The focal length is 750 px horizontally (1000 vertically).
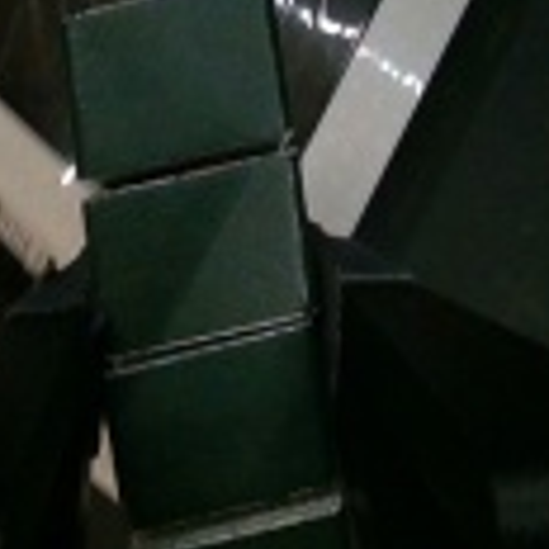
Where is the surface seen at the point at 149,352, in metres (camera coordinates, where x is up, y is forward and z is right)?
(-0.008, 0.107, -0.018)

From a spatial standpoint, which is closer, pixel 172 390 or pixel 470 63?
pixel 172 390

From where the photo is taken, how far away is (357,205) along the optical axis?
208mm

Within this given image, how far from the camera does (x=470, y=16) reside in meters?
0.233

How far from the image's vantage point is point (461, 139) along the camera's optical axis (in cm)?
23.1

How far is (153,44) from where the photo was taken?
10.5cm

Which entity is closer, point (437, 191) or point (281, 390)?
point (281, 390)

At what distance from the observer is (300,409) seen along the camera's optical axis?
109mm

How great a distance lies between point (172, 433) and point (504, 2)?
6.68 inches

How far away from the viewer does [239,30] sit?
106 millimetres

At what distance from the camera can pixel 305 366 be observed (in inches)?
4.29

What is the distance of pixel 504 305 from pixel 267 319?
13.6cm

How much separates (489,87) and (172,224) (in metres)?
0.152

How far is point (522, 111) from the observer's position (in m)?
0.230

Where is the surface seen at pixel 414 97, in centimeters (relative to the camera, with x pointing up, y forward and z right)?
(3.7, 20.8, 3.8)

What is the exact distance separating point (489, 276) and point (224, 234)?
0.139m

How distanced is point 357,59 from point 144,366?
0.410 ft

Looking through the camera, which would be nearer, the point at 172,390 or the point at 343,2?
the point at 172,390

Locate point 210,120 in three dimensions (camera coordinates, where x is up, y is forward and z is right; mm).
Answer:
(17, 106, -9)

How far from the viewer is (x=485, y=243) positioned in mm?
228

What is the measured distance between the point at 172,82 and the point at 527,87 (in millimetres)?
155
